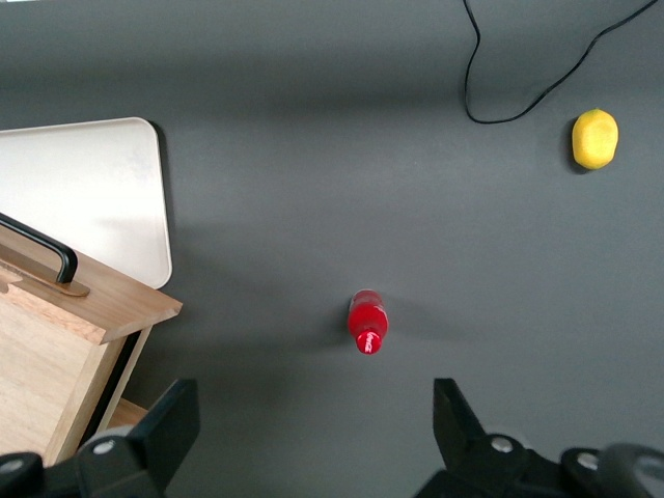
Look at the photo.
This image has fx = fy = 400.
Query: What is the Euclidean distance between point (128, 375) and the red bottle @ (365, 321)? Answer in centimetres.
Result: 27 cm.
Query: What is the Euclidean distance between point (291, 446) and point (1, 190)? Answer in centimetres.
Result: 62 cm.
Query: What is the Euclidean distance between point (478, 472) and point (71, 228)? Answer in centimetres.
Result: 72 cm.
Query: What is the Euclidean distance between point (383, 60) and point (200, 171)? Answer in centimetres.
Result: 32 cm.
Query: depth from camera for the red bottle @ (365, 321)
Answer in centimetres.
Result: 48 cm.
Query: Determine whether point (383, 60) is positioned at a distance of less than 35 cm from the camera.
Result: Nope.
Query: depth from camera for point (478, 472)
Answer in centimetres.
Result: 9 cm.
